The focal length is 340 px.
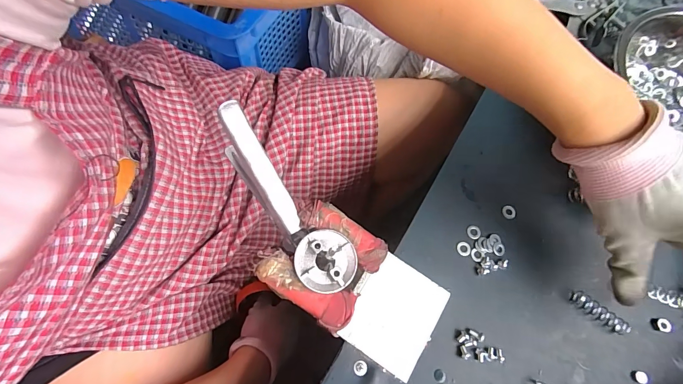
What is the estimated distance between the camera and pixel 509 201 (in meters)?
0.309

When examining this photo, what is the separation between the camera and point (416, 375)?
0.251 meters

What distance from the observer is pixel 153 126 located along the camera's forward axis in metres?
0.313

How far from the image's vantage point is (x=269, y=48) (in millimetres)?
583

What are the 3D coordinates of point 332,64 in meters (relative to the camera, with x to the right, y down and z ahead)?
(-0.014, -0.205, 0.554)

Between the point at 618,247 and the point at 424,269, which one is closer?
the point at 618,247

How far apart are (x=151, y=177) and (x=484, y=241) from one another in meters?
0.295

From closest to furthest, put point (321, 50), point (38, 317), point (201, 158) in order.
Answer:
point (38, 317)
point (201, 158)
point (321, 50)

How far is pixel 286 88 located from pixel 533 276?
1.104 feet

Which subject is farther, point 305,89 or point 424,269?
point 305,89

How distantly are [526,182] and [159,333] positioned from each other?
397 mm

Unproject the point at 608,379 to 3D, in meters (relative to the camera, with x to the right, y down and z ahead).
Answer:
(0.203, 0.143, 0.262)

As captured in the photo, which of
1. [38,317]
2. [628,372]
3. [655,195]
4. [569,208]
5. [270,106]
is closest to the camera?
[655,195]

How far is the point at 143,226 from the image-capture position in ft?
1.015

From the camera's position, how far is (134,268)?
1.016ft

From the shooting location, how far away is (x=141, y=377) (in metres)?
0.347

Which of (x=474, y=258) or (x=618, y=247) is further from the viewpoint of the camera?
(x=474, y=258)

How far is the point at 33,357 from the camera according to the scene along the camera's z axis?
230mm

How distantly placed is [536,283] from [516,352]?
0.058 meters

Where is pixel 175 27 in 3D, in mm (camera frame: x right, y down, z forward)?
(-246, -243, 508)

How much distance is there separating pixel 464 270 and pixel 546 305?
70mm

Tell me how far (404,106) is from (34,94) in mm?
362

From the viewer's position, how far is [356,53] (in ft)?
1.671
